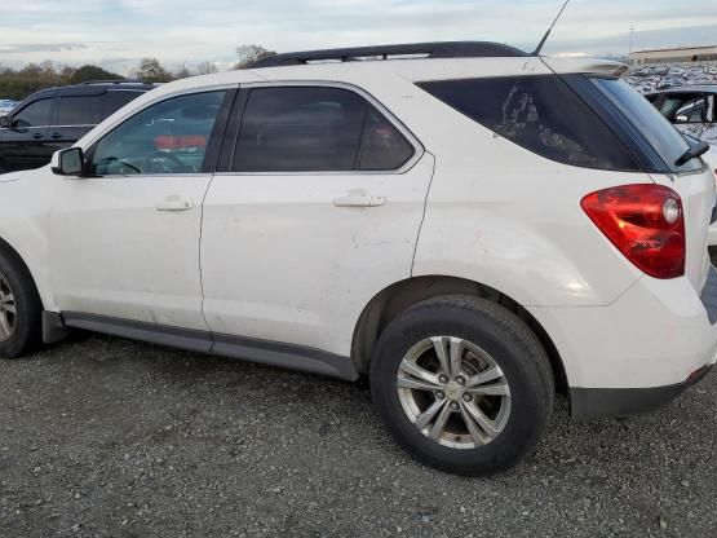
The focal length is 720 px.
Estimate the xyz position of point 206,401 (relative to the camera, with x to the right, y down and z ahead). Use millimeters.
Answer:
(-849, 738, 3978)

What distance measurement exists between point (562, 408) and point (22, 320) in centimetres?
325

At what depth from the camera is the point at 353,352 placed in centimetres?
335

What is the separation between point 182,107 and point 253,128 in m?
0.54

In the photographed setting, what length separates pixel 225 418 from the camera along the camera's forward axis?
377 centimetres

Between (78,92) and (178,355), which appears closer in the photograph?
(178,355)

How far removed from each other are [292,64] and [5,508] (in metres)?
2.44

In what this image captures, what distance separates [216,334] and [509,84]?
6.26 feet

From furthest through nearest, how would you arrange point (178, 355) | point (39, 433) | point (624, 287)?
point (178, 355) → point (39, 433) → point (624, 287)

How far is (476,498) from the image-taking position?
3.03 metres

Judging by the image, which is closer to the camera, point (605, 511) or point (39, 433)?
point (605, 511)

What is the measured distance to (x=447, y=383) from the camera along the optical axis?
10.2ft

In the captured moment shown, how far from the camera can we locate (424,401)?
329 cm

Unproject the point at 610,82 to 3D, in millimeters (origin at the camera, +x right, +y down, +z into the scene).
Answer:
(1119, -829, 3215)

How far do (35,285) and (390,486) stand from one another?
2.62m

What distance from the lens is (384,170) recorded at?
3.18 m

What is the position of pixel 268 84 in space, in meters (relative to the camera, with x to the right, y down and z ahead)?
(-0.45, -0.92, 3.59)

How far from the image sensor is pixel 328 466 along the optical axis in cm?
330

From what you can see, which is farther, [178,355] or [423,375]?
[178,355]

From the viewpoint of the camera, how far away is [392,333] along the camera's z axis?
3145 mm

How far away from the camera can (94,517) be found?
290 cm

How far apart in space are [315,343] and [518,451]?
105 cm

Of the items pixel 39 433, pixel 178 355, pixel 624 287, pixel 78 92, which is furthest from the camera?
pixel 78 92
